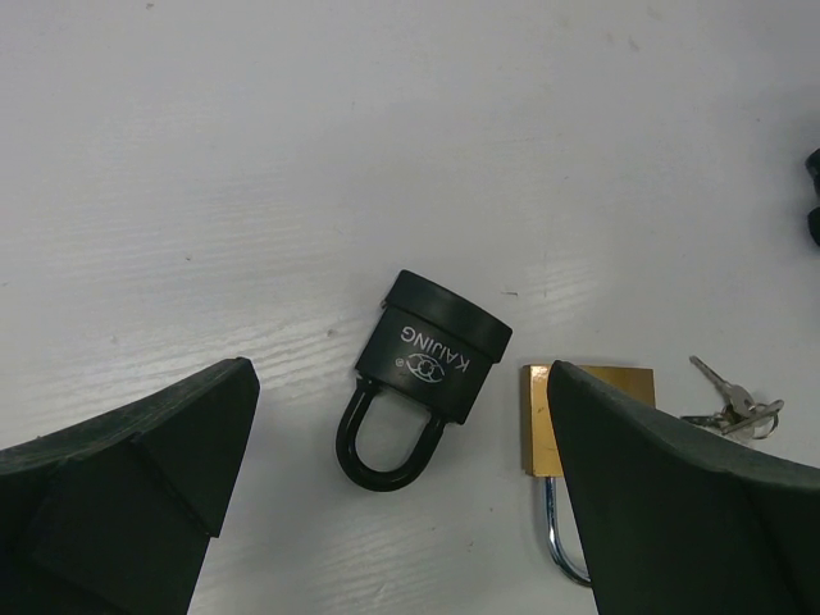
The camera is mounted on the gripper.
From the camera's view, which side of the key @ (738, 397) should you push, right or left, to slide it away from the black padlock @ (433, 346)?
Left.

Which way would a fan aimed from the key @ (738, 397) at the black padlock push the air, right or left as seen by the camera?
Left.

